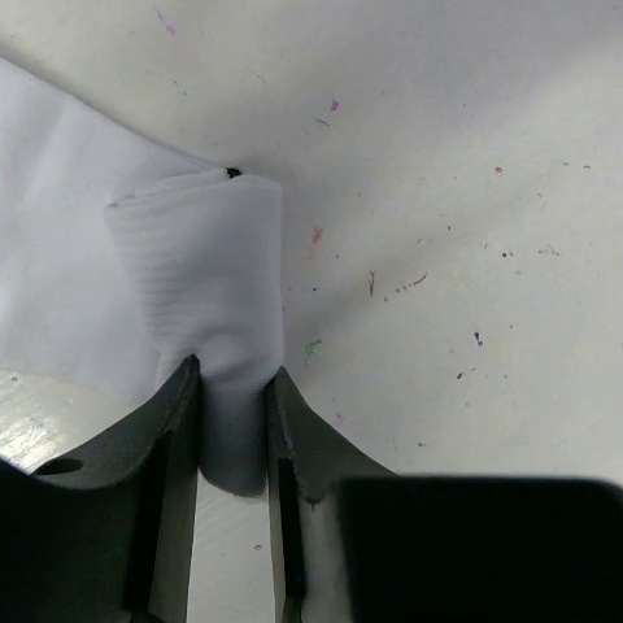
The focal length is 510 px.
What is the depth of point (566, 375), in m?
0.212
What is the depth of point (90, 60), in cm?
14.2
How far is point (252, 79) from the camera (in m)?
0.155
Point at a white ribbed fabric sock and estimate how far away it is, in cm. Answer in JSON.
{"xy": [24, 236], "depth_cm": 14.8}
